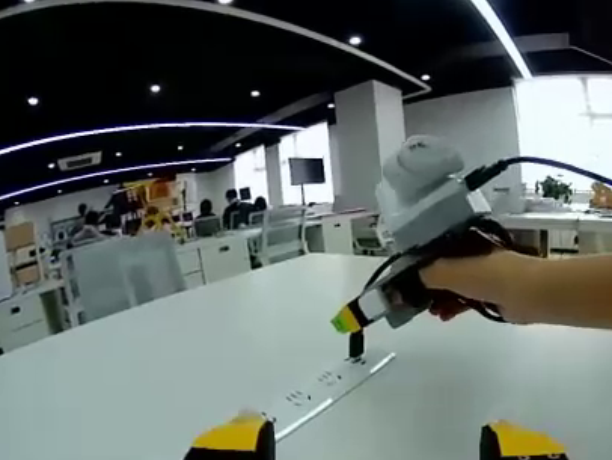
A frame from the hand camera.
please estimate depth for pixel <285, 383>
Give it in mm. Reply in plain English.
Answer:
In this image, the depth of pixel <285, 383> is roughly 297mm.
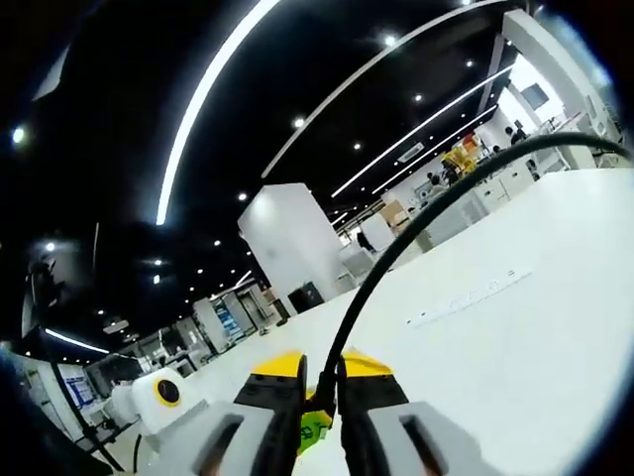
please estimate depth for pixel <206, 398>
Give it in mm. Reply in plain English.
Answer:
In this image, the depth of pixel <206, 398> is roughly 537mm.
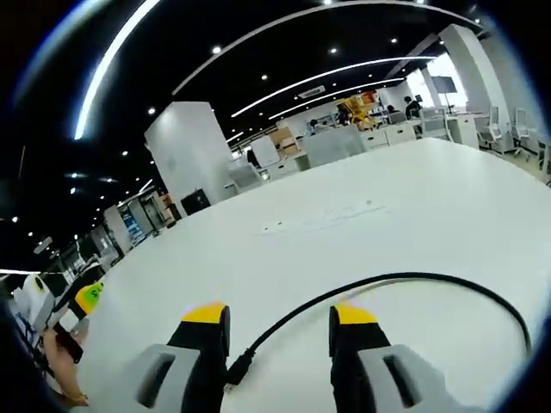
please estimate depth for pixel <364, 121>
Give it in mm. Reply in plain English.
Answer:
In this image, the depth of pixel <364, 121> is roughly 2018mm.
